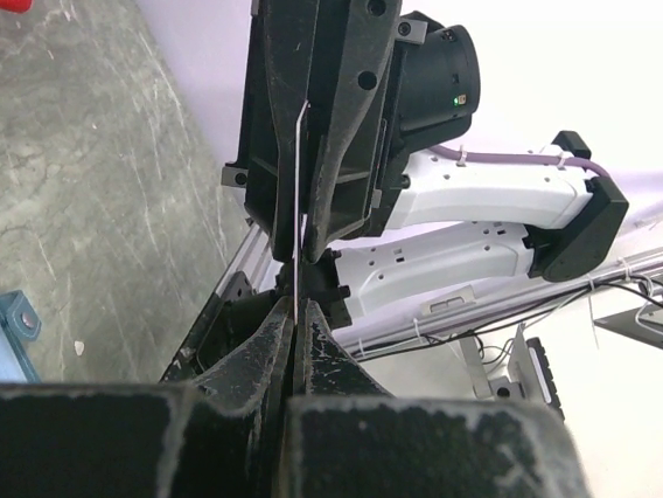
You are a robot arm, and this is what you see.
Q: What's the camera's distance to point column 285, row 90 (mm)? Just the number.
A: 174
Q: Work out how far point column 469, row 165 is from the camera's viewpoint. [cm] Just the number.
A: 37.1
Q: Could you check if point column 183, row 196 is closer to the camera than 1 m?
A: Yes.
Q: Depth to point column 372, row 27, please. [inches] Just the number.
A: 7.3
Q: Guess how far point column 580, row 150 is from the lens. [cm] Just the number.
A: 41.0
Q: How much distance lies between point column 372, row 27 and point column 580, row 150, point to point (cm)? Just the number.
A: 30.4
